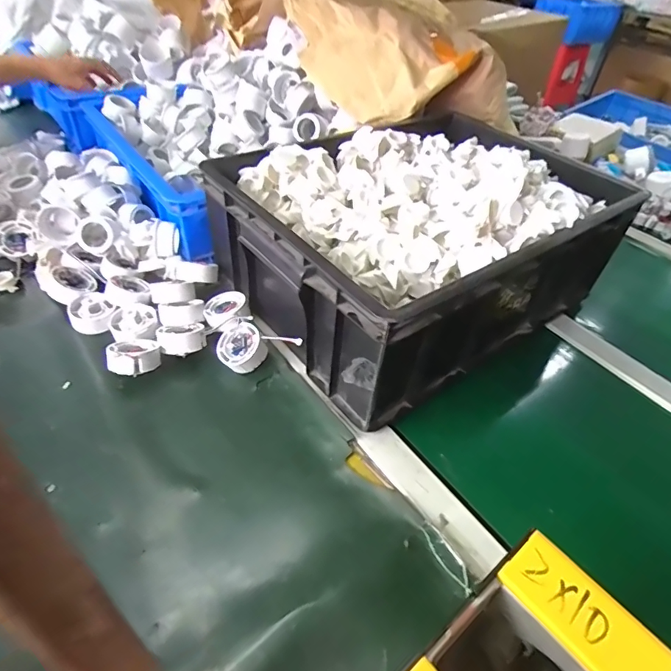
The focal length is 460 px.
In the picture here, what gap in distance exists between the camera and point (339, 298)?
41.8cm

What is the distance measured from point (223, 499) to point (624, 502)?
424 mm

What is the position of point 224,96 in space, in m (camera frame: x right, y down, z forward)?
(-0.190, -0.411, 0.795)

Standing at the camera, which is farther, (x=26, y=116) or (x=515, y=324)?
(x=26, y=116)

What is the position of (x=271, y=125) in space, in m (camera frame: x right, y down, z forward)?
(-0.109, -0.358, 0.788)

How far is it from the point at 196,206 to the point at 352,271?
0.242 m

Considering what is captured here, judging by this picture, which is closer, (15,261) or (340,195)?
(340,195)

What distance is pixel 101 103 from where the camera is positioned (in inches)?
32.12

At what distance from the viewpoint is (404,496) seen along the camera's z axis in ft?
1.466

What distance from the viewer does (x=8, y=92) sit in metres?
1.032

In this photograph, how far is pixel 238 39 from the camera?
865mm

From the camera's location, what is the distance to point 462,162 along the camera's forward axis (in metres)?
0.595

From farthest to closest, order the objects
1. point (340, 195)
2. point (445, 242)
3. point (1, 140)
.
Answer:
point (1, 140) → point (340, 195) → point (445, 242)

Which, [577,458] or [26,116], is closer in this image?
[577,458]

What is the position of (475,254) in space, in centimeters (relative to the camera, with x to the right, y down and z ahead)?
(14.7, -8.4, 48.3)

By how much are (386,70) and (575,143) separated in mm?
552

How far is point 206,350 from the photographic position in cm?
56.5

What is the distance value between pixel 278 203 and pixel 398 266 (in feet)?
0.615

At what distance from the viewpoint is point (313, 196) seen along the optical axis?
545 millimetres

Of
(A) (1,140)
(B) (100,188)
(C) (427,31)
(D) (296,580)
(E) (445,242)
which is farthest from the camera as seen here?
(A) (1,140)

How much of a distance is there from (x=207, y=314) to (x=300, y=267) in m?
0.180

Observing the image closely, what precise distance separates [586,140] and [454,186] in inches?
27.15

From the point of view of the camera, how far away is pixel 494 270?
17.44 inches
